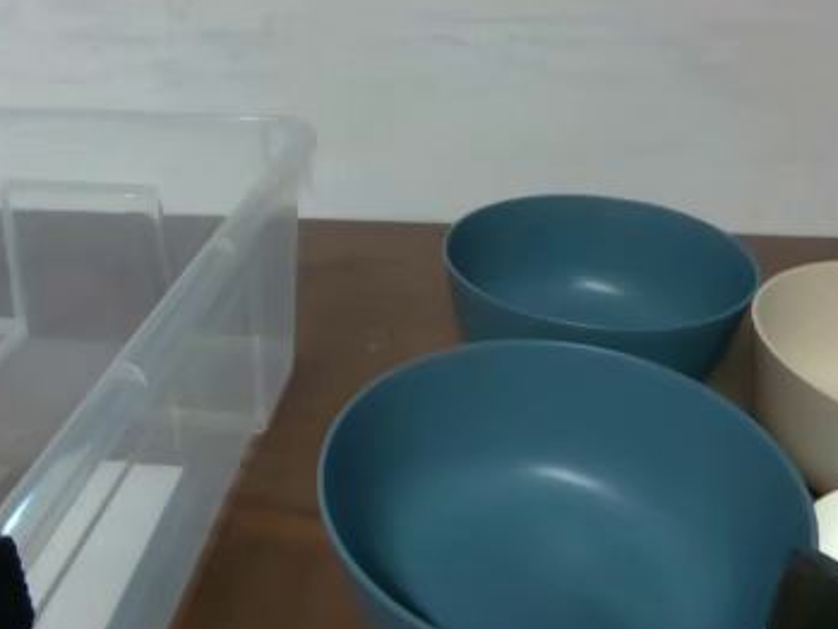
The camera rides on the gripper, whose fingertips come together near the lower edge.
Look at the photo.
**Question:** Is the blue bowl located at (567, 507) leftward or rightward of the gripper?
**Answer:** right

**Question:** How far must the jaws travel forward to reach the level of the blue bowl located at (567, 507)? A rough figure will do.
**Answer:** 20 cm

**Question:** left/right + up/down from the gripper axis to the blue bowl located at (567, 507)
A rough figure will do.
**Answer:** 8 cm to the right / 14 cm down

